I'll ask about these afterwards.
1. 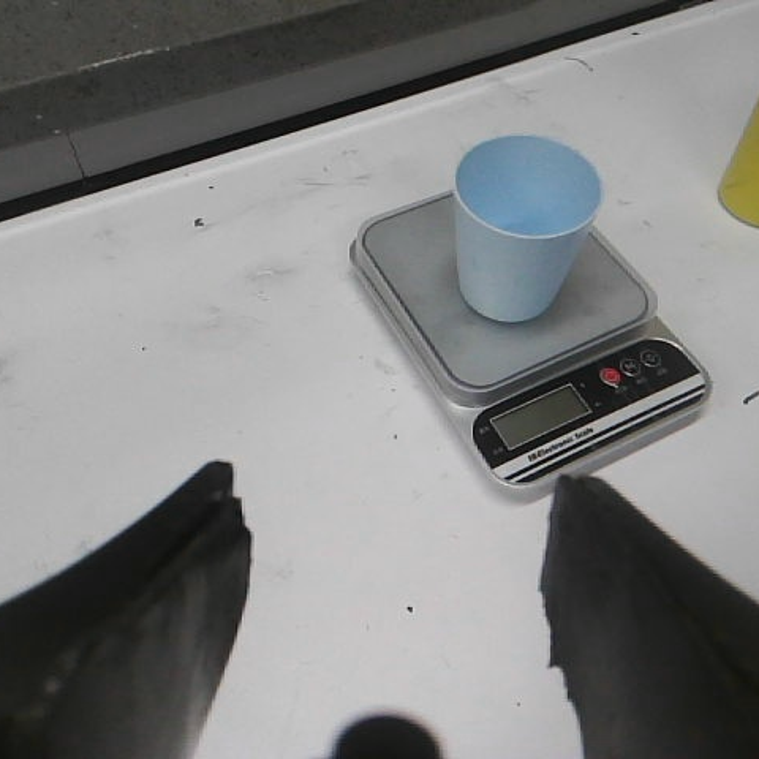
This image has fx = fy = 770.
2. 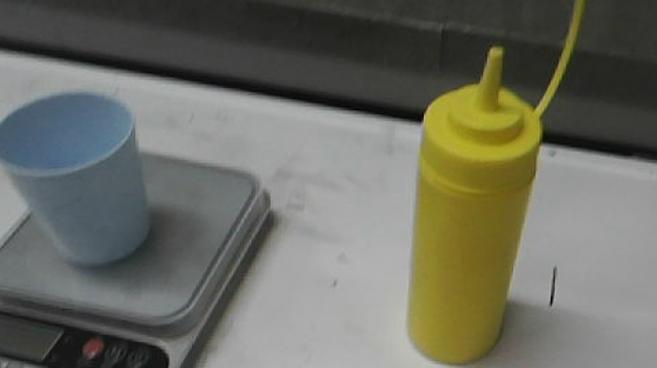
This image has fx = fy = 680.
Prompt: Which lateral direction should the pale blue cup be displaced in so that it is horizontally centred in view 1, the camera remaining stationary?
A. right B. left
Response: B

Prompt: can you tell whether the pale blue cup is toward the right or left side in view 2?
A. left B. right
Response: A

